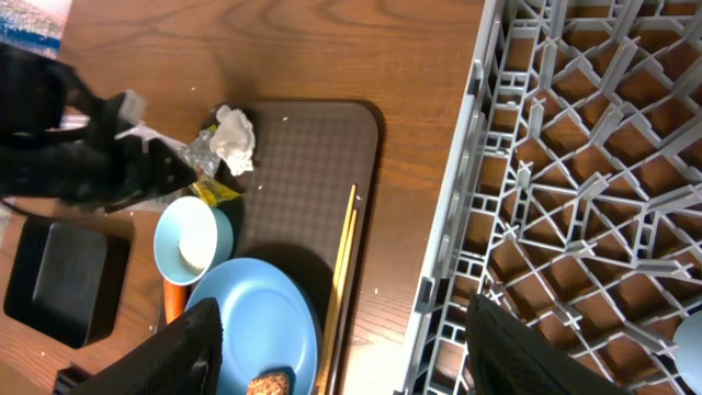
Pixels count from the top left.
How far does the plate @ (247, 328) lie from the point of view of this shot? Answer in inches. 18.4
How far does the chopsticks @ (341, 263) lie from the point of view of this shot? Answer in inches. 16.8
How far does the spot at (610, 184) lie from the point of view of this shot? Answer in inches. 12.7
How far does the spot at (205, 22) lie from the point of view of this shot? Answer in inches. 24.4
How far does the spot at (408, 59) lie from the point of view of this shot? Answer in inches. 17.4
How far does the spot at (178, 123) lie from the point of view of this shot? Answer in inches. 23.7
